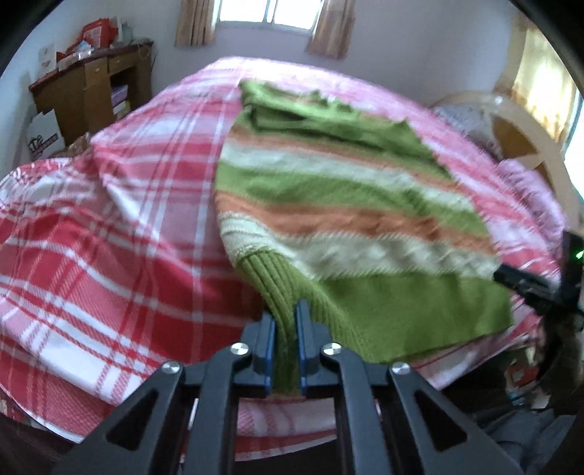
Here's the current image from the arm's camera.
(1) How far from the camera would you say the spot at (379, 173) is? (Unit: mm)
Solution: The spot at (379, 173) sits about 255 millimeters away.
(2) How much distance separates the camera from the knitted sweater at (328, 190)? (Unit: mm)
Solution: Looks like 211 millimeters.
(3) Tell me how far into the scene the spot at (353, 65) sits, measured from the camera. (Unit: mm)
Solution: Depth: 1578 millimeters.
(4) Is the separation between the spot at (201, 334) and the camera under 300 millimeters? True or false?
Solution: true
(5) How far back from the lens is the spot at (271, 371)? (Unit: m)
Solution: Somewhere near 0.071 meters.
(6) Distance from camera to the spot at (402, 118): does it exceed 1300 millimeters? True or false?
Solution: false
